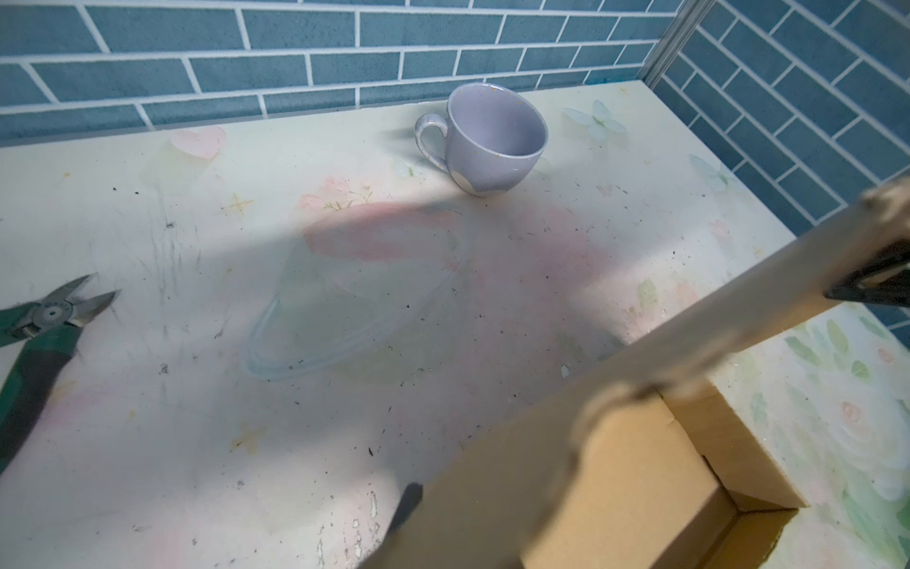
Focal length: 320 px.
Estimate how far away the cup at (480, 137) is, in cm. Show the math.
Physical size ≈ 12.2 cm
Endpoints: (450, 173), (518, 94)
Size in pixels = √((518 - 450)² + (173 - 94)²) = 104 px
Depth = focal length × physical size / size in pixels = 320 × 12.2 / 104 = 37.5 cm
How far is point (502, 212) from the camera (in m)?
0.399
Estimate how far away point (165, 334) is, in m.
0.257
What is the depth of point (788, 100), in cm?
54.7
